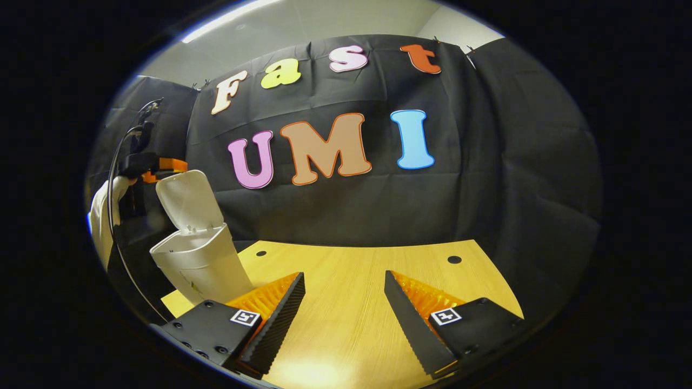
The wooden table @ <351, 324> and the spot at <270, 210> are 71.6 centimetres apart.
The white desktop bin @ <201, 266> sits 25.4 centimetres from the camera.
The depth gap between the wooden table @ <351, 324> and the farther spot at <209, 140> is 42.4 centimetres.
